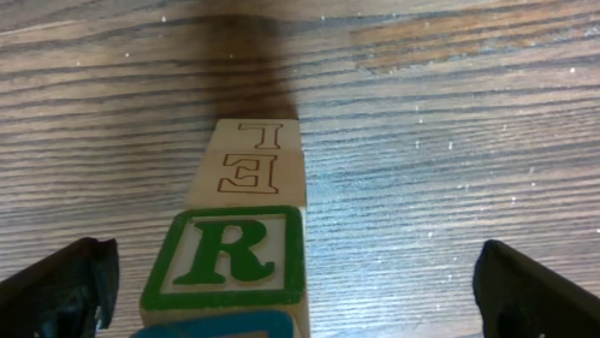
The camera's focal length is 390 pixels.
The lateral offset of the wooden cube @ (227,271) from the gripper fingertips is 0.9 cm left.
